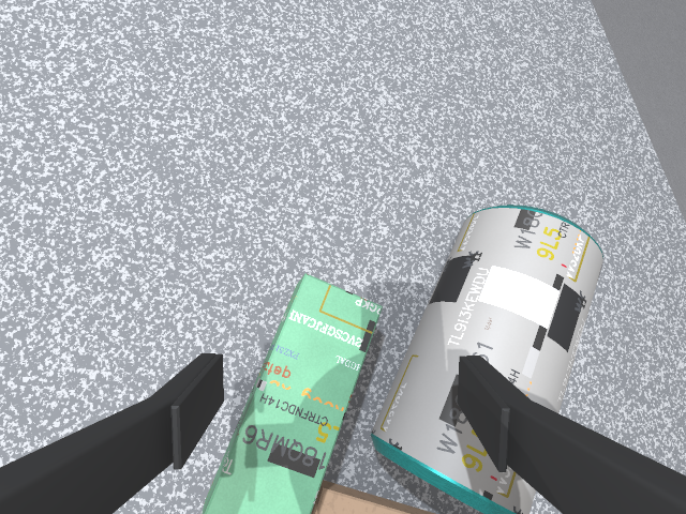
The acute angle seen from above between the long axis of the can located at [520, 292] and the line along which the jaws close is 63°.
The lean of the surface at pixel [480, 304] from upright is 46°.
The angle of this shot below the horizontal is 71°.
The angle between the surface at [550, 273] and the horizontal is 10°.
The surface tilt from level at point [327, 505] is 0°.
